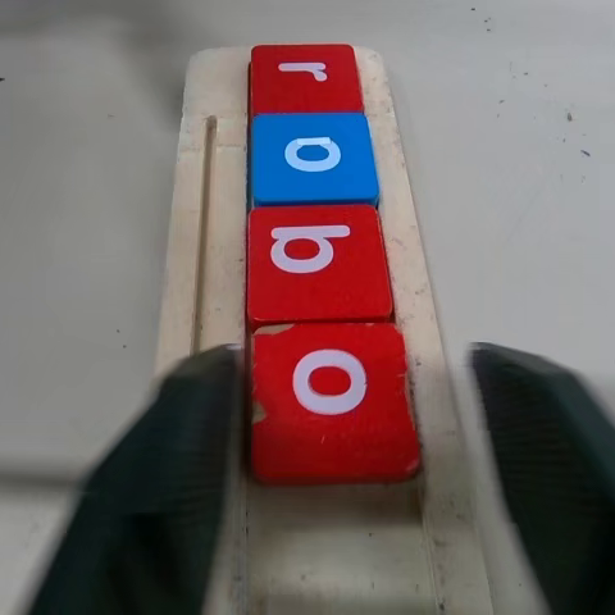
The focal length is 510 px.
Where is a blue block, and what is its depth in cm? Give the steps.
Location: (310, 159)
Edge pixels: (251, 159), (373, 159)
Size in pixels = 373 − 251 = 122 px
Real size ≈ 3.1 cm
Depth = focal length × real size / size in pixels = 510 × 3.1 / 122 = 13.0 cm
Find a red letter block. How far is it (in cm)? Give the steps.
Location: (331, 410)
Edge pixels: (333, 324), (336, 481)
Size in pixels = √((336 − 333)² + (481 − 324)²) = 157 px
Real size ≈ 3.0 cm
Depth = focal length × real size / size in pixels = 510 × 3.0 / 157 = 9.7 cm
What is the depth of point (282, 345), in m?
0.099
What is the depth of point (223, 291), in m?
0.113
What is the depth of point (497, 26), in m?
0.174
